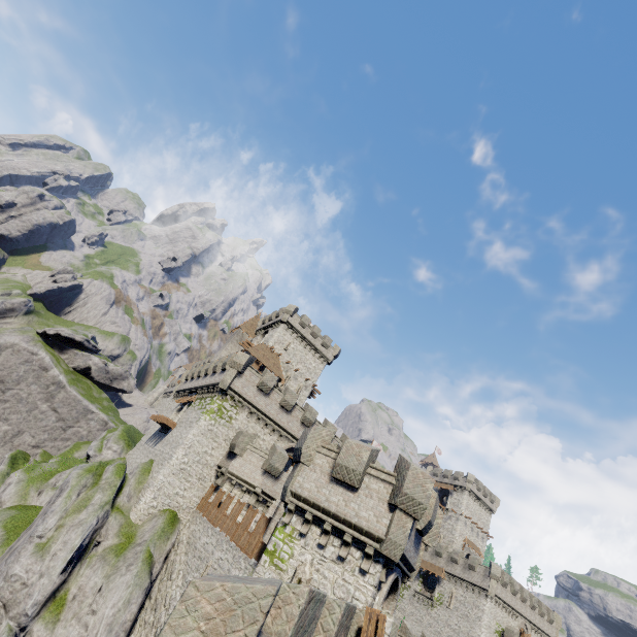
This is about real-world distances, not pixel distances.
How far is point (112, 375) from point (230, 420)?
47.8 metres

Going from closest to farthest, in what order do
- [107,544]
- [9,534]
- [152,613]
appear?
1. [152,613]
2. [107,544]
3. [9,534]

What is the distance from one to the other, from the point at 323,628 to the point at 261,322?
5163cm

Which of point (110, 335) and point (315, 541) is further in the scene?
point (110, 335)

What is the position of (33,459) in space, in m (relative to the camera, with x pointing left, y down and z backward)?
(38.70, 19.25, -44.96)

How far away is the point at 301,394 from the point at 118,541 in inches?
1133

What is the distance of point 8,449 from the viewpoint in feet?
159

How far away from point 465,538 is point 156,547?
61327 mm

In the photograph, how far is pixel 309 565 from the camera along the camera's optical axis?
1366 cm

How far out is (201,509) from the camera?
26.2 metres

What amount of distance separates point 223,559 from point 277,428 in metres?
13.3

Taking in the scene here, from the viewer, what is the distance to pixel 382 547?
1283 cm

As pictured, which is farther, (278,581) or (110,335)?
(110,335)

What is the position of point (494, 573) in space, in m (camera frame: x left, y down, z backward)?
(-25.99, 37.91, -47.90)

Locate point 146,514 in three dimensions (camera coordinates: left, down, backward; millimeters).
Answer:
(13167, 15141, -25226)

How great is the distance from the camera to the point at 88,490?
24.0 meters

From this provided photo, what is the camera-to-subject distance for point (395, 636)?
27.0m

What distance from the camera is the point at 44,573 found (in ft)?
61.3

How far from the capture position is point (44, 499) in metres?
30.6

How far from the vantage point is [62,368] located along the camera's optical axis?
56222 mm

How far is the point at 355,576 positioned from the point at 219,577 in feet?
32.8

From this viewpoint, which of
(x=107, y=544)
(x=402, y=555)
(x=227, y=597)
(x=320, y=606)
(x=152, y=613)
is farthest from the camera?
(x=107, y=544)

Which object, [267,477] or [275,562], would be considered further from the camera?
[267,477]
